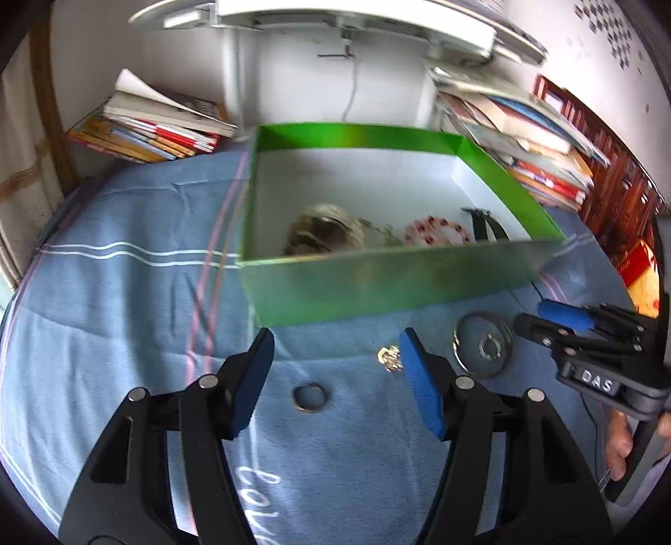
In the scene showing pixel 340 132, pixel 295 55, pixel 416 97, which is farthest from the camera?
pixel 416 97

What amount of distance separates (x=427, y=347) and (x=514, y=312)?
0.349 feet

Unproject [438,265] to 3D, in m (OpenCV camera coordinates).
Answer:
(0.065, -0.001, 0.154)

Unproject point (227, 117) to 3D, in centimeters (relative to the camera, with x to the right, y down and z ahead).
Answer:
(-18.5, -25.6, 36.2)

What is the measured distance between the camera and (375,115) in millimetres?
467

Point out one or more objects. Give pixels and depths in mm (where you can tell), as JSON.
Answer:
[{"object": "silver bangle", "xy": [482, 344]}, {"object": "gold brooch", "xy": [389, 356], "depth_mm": 171}, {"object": "small ring", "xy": [310, 398]}]

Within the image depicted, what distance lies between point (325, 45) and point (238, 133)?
0.23 m

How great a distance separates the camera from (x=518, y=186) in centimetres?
22.3

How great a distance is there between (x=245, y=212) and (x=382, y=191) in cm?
19.8

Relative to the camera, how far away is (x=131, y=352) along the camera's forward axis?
144 millimetres

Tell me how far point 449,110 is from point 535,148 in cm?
14.5

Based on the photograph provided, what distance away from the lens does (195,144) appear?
32.0 cm

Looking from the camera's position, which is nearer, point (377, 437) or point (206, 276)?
point (377, 437)

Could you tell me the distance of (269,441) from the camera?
12.7 cm

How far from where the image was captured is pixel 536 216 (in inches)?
8.08

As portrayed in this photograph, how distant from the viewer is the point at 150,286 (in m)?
0.19

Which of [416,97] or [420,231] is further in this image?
[416,97]

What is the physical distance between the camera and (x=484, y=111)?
0.862ft
